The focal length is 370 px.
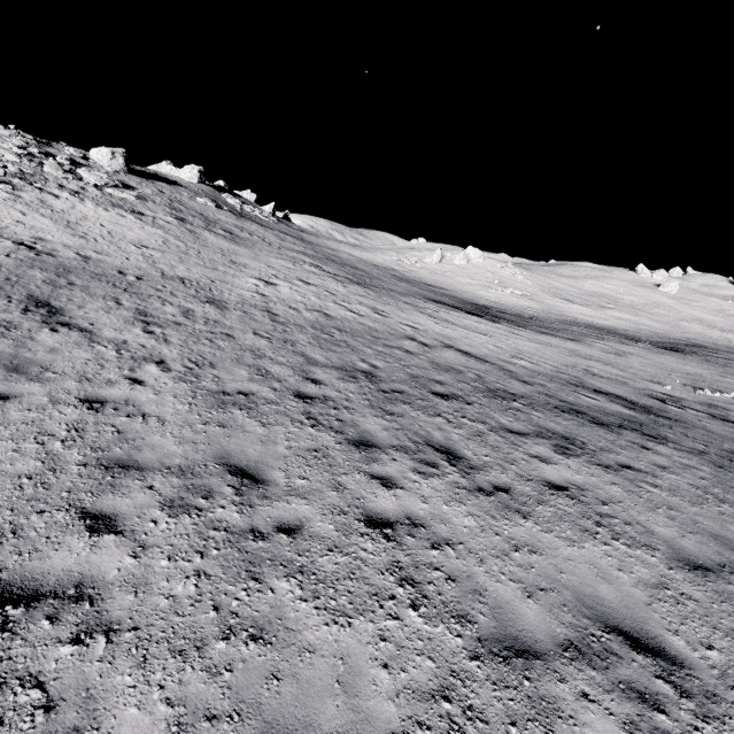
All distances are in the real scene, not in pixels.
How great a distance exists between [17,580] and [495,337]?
2079 cm

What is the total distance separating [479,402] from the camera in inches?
428

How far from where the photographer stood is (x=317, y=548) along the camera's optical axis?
4.88m

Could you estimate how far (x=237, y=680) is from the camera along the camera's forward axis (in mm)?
3352

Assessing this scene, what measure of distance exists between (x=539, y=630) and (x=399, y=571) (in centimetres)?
176

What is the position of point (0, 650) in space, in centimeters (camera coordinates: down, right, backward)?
(248, -320, -322)

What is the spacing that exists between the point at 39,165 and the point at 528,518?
3903 centimetres

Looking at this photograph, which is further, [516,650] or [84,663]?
[516,650]

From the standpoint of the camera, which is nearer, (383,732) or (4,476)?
(383,732)

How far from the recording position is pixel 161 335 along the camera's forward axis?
10.6m

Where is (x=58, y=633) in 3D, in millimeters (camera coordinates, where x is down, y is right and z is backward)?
(2476, -2872, -3425)

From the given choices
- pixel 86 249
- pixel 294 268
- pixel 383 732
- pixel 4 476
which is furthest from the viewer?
pixel 294 268

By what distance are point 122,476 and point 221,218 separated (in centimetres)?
3798

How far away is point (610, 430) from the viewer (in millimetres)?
10930

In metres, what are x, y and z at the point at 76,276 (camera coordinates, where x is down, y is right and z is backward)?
(-3.44, -11.01, -13.94)

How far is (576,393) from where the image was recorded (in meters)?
13.8

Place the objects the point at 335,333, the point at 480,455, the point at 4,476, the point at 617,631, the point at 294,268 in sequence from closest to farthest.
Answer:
the point at 617,631 → the point at 4,476 → the point at 480,455 → the point at 335,333 → the point at 294,268

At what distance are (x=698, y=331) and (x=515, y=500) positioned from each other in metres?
64.5

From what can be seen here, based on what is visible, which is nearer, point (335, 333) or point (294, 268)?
point (335, 333)

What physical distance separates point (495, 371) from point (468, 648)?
11264 mm

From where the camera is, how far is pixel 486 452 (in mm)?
8195

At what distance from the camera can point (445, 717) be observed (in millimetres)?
3397

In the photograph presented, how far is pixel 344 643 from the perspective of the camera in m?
3.83
